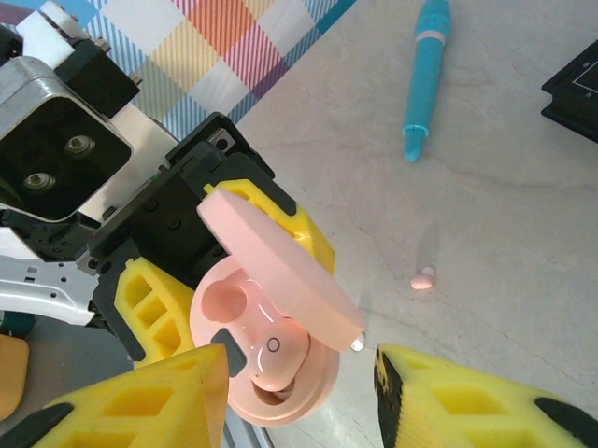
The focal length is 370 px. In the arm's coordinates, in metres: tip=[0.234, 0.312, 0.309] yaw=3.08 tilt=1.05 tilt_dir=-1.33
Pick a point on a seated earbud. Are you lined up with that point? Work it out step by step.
Seated earbud: at (275, 355)
Spot straight below the gripper: (320, 369)
Gap right in the picture ~ -0.013 m
Gap up in the picture ~ 0.004 m
Picture right, in the arm's axes = (cos(yaw), sin(yaw)) = (cos(3.08), sin(3.08)) = (-0.998, 0.062)
Picture up, in the arm's axes = (-sin(yaw), cos(yaw)) = (-0.062, -0.998)
Move = gap right * picture right + gap up * picture up = -0.013 * (-0.998, 0.062) + 0.004 * (-0.062, -0.998) = (0.013, -0.005) m
Target = tip + move = (0.234, 0.312) + (0.013, -0.005) = (0.247, 0.307) m
Length of the move = sqrt(0.013**2 + (-0.005)**2) = 0.014 m
Lined up (within 0.02 m)? 0.014 < 0.02, so yes
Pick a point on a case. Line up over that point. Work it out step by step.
Case: at (280, 280)
Spot straight below the gripper: (320, 369)
Gap right in the picture ~ 0.004 m
Gap up in the picture ~ 0.015 m
Picture right, in the arm's axes = (cos(yaw), sin(yaw)) = (cos(3.08), sin(3.08)) = (-0.998, 0.062)
Picture up, in the arm's axes = (-sin(yaw), cos(yaw)) = (-0.062, -0.998)
Move = gap right * picture right + gap up * picture up = 0.004 * (-0.998, 0.062) + 0.015 * (-0.062, -0.998) = (-0.005, -0.015) m
Target = tip + move = (0.234, 0.312) + (-0.005, -0.015) = (0.229, 0.297) m
Length of the move = sqrt((-0.005)**2 + (-0.015)**2) = 0.016 m
Already lined up (within 0.02 m)? 0.016 < 0.02, so yes
